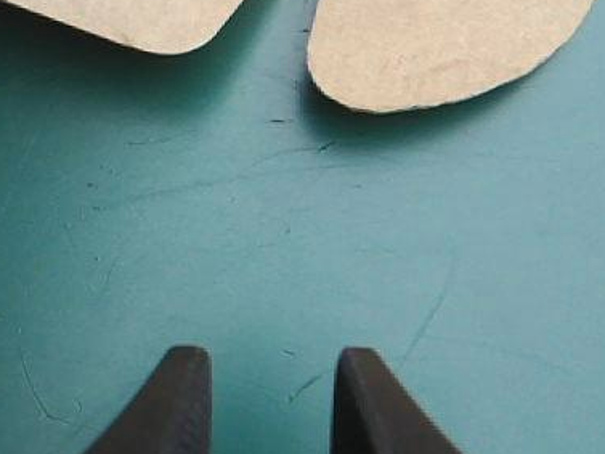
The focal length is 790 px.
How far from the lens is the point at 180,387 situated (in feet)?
0.336

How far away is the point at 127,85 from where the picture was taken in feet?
0.786

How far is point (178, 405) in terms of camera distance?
0.320ft

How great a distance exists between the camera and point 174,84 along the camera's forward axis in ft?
0.788
